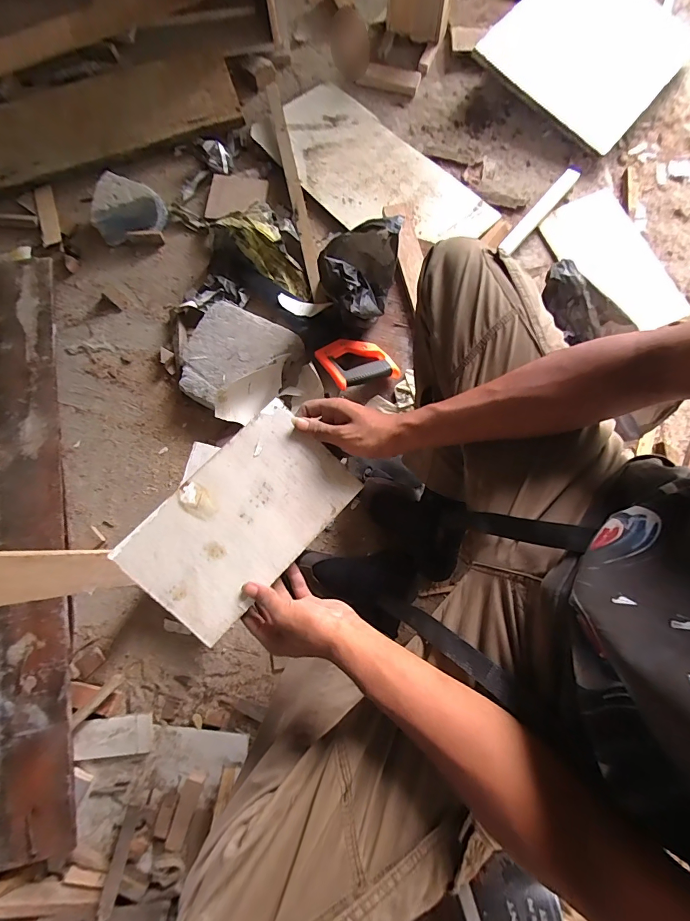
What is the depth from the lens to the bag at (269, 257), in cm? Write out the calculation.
Edge pixels: (232, 213), (308, 301)
True size across the view ~ 25.0 cm
Apparent size = sqrt((308 - 232)**2 + (301 - 213)**2) = 116 px
Focal length ~ 390 px
Depth = focal length * true size / apparent size = 390 * 25.0 / 116 = 84.1 cm
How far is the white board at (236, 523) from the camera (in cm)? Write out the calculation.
Edge pixels: (318, 441), (160, 606)
True size across the view ~ 25.8 cm
Apparent size = sqrt((318 - 160)**2 + (606 - 441)**2) = 228 px
Depth = focal length * true size / apparent size = 390 * 25.8 / 228 = 44.1 cm
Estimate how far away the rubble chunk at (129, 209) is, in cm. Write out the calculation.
Edge pixels: (90, 209), (167, 209)
True size across the view ~ 16.9 cm
Apparent size = 167 - 90 = 77 px
Depth = focal length * true size / apparent size = 390 * 16.9 / 77 = 85.6 cm
